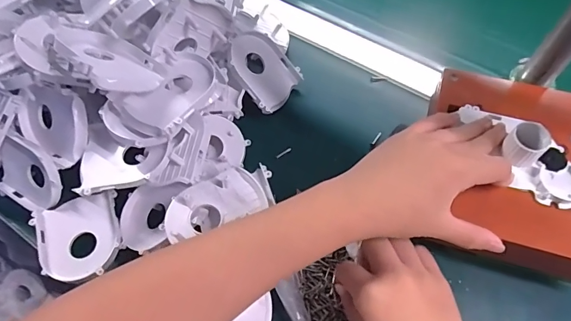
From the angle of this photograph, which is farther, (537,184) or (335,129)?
(335,129)

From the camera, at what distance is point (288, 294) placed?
327 millimetres

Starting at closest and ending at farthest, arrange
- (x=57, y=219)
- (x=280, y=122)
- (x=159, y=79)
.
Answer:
(x=159, y=79) → (x=57, y=219) → (x=280, y=122)

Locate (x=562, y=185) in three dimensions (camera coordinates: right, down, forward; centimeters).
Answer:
(20.9, 1.9, 30.3)

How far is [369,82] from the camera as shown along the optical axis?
44.5cm

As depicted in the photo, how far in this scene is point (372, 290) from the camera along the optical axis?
264 mm

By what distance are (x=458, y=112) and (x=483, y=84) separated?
4.6 cm

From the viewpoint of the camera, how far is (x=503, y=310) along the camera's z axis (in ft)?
1.087

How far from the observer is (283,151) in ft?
1.336

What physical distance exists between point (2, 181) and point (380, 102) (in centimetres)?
39.3

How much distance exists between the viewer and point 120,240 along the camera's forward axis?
1.149 ft

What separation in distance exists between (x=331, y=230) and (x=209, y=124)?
0.545 feet

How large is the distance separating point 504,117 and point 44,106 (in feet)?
1.319

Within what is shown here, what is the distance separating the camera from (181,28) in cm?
34.2

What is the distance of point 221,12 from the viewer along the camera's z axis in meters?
0.357

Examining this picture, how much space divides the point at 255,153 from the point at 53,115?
0.186 metres

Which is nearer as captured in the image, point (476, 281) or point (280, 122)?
point (476, 281)

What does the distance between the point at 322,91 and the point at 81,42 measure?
0.237 m

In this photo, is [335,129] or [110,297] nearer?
[110,297]

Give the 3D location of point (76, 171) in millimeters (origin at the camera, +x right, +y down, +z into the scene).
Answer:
(-183, 10, 352)

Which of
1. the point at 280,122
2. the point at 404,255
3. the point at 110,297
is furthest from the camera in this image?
the point at 280,122

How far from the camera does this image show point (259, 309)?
31.9 cm

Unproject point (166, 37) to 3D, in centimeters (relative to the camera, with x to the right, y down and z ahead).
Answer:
(-10.1, -10.4, 34.0)
